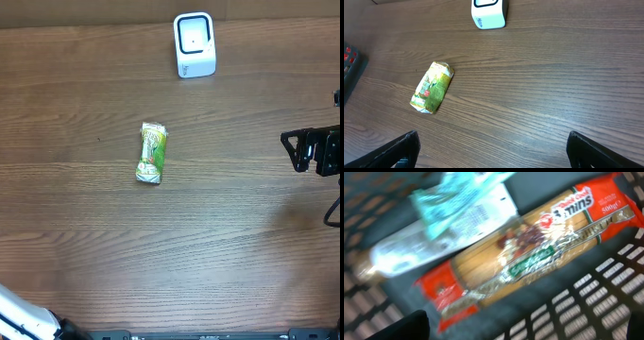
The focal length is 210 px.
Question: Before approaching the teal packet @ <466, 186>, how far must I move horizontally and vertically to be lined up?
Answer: Left: 2.7 inches and up: 1.2 inches

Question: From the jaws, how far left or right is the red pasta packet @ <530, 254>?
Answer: Right: 0.3 inches

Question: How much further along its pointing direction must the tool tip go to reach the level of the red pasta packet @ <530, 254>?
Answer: ~6.3 inches

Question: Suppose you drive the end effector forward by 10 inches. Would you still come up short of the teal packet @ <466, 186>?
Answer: Nope

